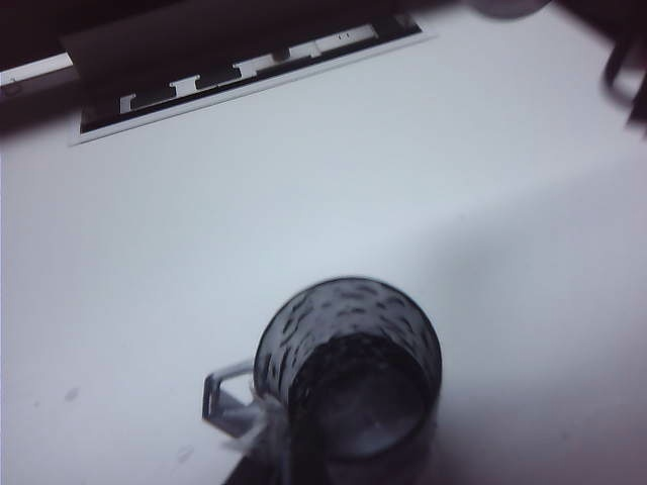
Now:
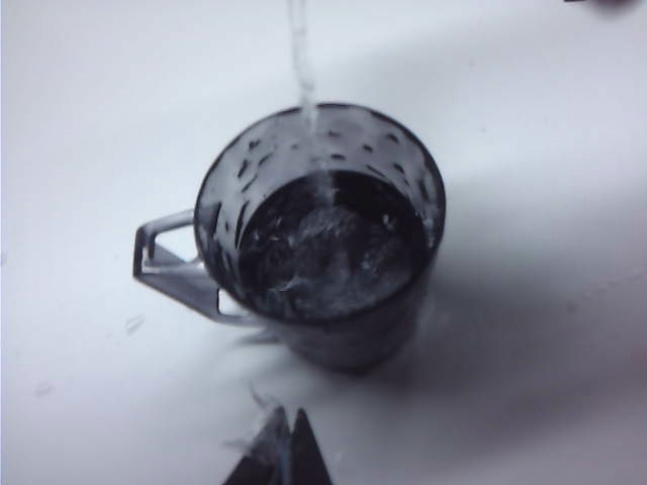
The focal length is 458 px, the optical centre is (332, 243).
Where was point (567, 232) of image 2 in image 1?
[555, 362]
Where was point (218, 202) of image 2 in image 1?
[269, 353]
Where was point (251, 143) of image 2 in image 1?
[294, 307]
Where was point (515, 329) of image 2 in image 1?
[518, 453]
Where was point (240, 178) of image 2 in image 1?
[284, 332]
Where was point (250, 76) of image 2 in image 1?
[282, 232]
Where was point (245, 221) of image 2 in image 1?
[286, 365]
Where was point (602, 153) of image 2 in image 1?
[577, 291]
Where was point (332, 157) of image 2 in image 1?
[354, 311]
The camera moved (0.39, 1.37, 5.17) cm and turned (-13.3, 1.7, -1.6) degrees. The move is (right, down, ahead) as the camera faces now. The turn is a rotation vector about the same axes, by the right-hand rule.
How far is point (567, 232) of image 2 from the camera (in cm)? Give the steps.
In image 1: (555, 362)
Lens distortion: small
Corrected for the turn = (555, 362) rotated by (13.3, -1.7, 1.6) degrees = (530, 258)
Parallax in x = 530 − 567 = -37 px
Pixels from centre = 530 − 332 = 198 px
Depth = (focal length × move right − pixels from centre × move ahead) ÷ parallax = (458 × 0.39 − 198 × 5.17) ÷ (-37) = (178.62 − 1023.66) ÷ (-37) = -845.04 ÷ (-37) = 22.8 cm
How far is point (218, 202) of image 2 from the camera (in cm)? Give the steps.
In image 1: (269, 353)
Lens distortion: small
Corrected for the turn = (269, 353) rotated by (13.3, -1.7, 1.6) degrees = (255, 243)
Parallax in y = 243 − 202 = 41 px
Pixels from centre = 243 − 243 = 0 px
Depth = (focal length × move down − pixels from centre × move ahead) ÷ parallax = (458 × 1.37 − 0 × 5.17) ÷ 41 = (627.46 − 0) ÷ 41 = 627.46 ÷ 41 = 15.3 cm
